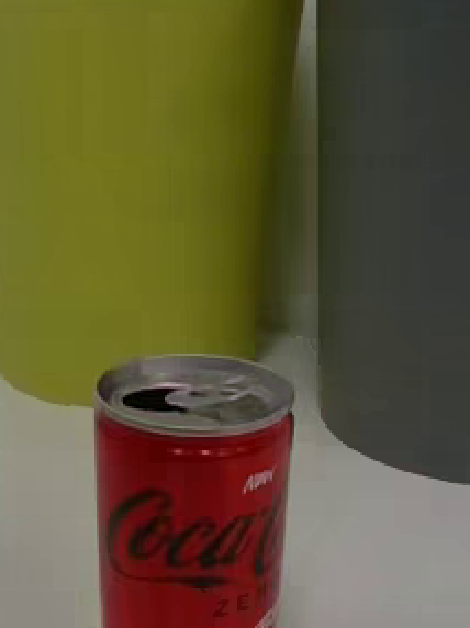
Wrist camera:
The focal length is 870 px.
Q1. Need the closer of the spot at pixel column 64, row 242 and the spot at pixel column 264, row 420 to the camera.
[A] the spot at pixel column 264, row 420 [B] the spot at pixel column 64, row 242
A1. [A] the spot at pixel column 264, row 420

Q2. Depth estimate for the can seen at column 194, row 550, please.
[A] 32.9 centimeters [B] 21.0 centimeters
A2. [B] 21.0 centimeters

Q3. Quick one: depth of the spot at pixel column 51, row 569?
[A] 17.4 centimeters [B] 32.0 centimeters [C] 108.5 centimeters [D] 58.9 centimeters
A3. [B] 32.0 centimeters

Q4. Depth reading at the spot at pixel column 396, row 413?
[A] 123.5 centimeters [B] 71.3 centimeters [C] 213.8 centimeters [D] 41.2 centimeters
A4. [D] 41.2 centimeters

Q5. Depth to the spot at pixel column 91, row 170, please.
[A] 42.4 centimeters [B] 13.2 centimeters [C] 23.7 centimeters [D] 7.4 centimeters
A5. [A] 42.4 centimeters

